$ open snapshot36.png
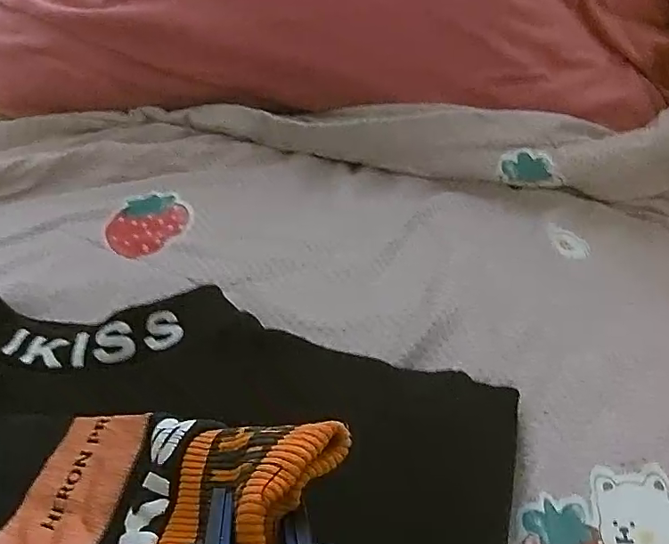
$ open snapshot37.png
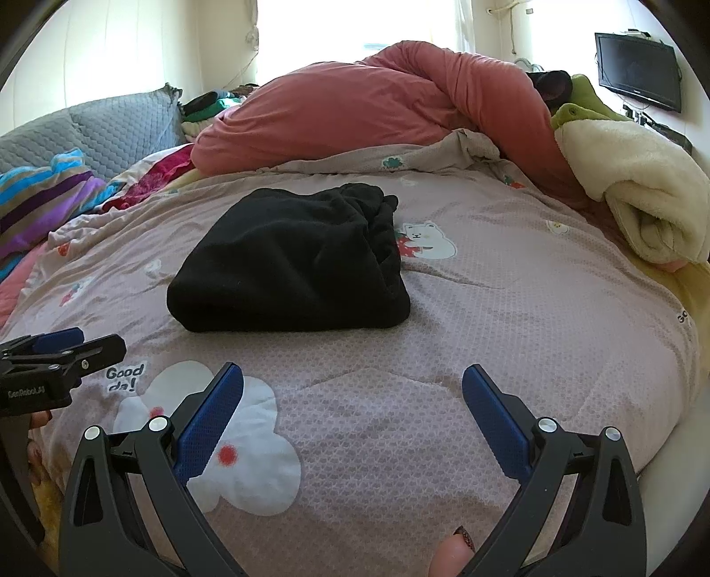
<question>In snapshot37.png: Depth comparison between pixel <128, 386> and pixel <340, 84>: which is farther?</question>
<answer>pixel <340, 84></answer>
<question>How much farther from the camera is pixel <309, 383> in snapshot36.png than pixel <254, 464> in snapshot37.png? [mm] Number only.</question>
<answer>107</answer>
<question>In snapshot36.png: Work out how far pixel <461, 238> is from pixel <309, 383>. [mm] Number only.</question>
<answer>155</answer>
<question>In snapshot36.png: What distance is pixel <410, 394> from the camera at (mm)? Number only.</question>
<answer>217</answer>
